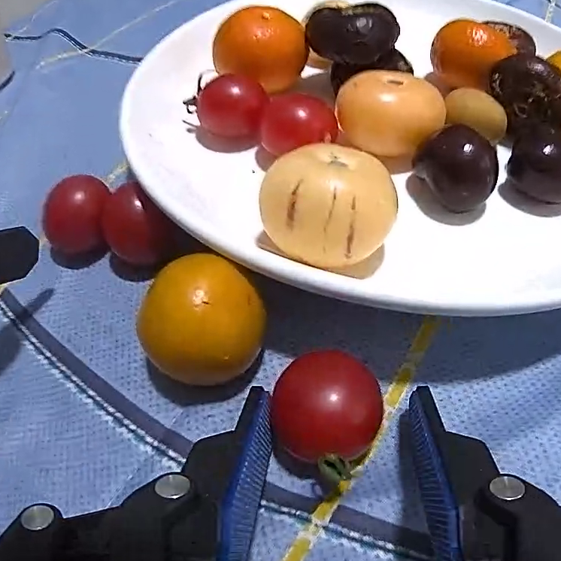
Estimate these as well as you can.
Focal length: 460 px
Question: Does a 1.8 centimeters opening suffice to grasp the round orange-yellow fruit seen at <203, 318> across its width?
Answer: No.

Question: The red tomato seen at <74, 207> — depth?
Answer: Close to 14.7 centimeters.

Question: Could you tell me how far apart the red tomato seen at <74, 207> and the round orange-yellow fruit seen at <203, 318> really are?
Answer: They're about 7.9 centimeters apart.

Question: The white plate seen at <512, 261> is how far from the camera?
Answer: 15.8 centimeters from the camera.

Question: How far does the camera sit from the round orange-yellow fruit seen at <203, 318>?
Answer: Somewhere near 11.4 centimeters.

